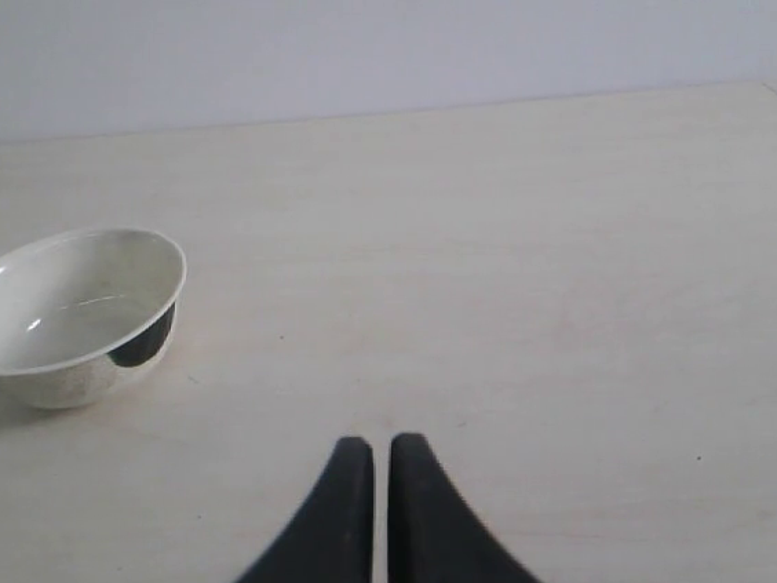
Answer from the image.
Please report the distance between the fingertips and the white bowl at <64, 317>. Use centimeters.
35

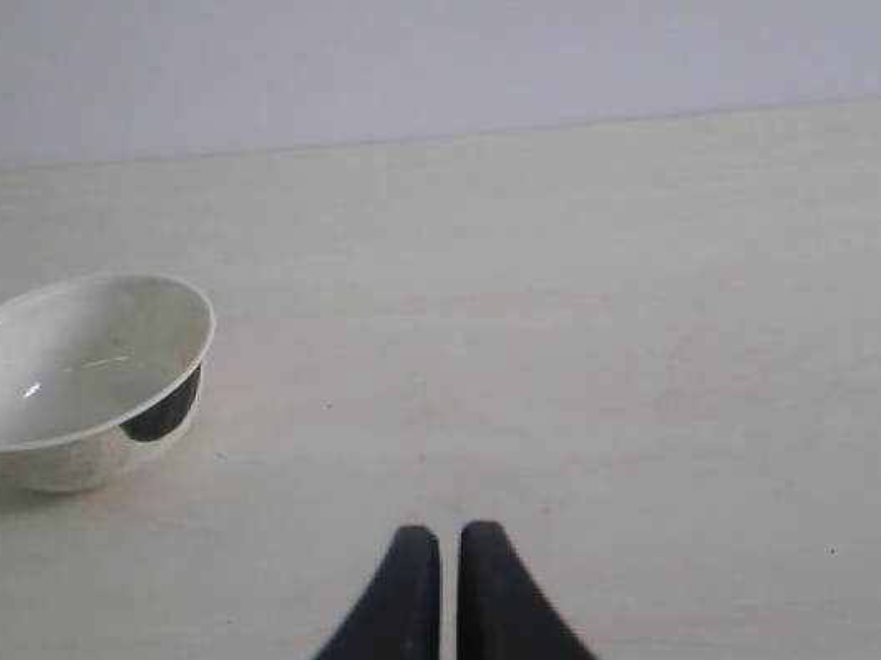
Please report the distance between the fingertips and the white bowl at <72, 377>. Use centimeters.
35

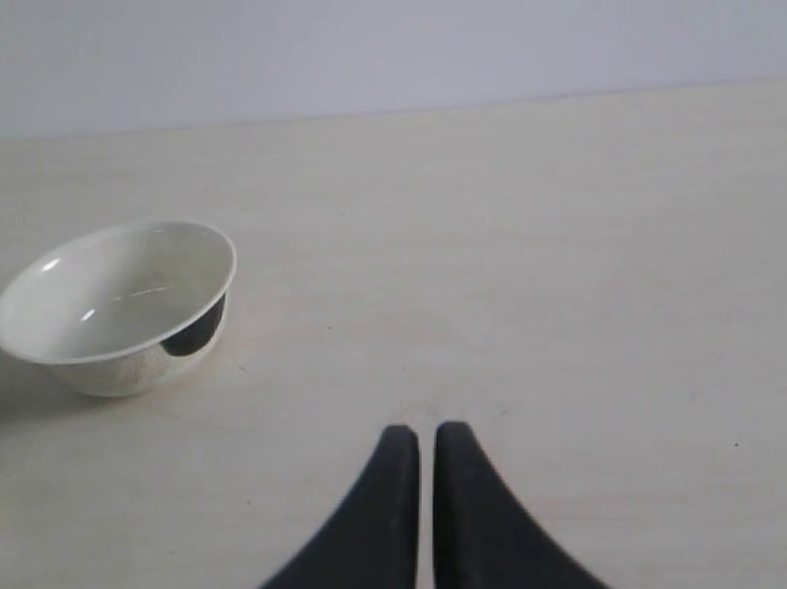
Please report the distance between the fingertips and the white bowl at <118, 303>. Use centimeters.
35

